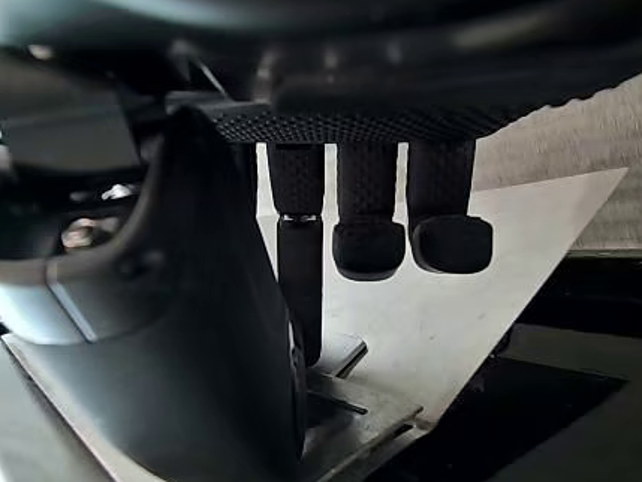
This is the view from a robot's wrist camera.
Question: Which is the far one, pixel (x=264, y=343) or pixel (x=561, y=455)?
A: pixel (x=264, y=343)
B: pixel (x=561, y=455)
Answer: B

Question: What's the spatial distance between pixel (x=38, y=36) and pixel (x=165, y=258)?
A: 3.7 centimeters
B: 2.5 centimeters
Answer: B

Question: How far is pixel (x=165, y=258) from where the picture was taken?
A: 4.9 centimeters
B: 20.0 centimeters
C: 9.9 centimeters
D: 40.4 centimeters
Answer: A

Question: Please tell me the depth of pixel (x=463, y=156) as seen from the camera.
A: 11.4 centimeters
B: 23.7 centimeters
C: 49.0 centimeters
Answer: A

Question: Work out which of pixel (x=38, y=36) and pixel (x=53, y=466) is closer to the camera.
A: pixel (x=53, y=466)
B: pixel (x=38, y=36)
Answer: B

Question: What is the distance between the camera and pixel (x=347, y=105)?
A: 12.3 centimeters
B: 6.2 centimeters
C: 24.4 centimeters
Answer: B

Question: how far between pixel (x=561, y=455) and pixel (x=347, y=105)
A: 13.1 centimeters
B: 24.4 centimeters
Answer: A

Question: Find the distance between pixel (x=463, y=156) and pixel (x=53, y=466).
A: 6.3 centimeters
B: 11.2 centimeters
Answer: B

